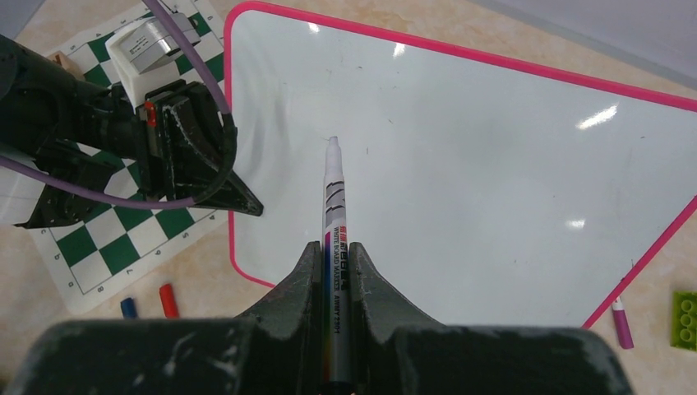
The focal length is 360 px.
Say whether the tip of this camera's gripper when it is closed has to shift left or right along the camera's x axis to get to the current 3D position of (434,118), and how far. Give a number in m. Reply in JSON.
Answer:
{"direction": "right", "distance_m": 0.066}

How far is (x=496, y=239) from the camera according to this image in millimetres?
304

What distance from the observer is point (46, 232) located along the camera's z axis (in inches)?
16.57

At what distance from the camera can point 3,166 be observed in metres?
0.256

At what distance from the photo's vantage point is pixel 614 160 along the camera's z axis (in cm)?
23.3

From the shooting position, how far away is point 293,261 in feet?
1.200

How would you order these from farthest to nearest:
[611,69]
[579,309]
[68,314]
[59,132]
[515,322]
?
[611,69]
[68,314]
[515,322]
[579,309]
[59,132]

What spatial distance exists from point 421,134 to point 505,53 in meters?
0.312

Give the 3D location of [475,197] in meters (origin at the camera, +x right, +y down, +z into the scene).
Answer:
(0.102, -0.002, 0.287)

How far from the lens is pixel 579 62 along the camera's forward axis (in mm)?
486

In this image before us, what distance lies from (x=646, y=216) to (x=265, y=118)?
0.950 feet

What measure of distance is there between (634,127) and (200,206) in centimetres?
34.2

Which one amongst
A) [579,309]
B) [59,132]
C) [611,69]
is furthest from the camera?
[611,69]

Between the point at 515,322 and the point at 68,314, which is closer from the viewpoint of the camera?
the point at 515,322

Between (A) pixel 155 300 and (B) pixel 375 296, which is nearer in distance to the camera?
(B) pixel 375 296

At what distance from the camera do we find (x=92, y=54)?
47.4 cm

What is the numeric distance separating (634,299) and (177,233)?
54.8 centimetres

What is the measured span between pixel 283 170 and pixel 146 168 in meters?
0.114

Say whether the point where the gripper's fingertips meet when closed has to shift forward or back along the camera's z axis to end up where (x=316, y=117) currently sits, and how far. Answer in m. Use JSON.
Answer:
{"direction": "forward", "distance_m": 0.123}

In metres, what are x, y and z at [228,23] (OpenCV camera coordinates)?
(-0.086, -0.125, 0.250)

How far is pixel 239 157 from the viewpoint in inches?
12.23

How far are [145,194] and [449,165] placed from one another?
258 millimetres

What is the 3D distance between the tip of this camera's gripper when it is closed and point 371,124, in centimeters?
14.3

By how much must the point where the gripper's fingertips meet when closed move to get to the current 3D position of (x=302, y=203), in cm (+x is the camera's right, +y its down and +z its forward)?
(-3.9, -1.7, 17.4)

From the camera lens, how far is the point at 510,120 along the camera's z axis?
0.802 ft

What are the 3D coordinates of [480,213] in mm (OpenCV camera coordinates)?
(109, 11, 294)

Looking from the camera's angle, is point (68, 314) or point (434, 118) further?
point (68, 314)
